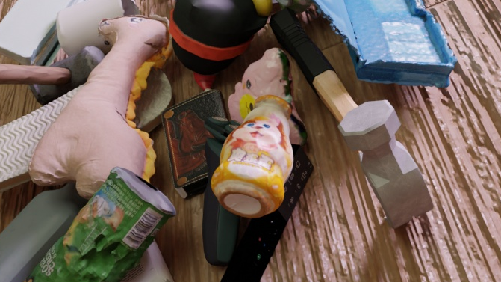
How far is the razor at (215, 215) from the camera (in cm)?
63.8
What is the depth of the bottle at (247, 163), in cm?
59.7
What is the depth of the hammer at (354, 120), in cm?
63.3
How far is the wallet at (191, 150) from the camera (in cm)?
72.7
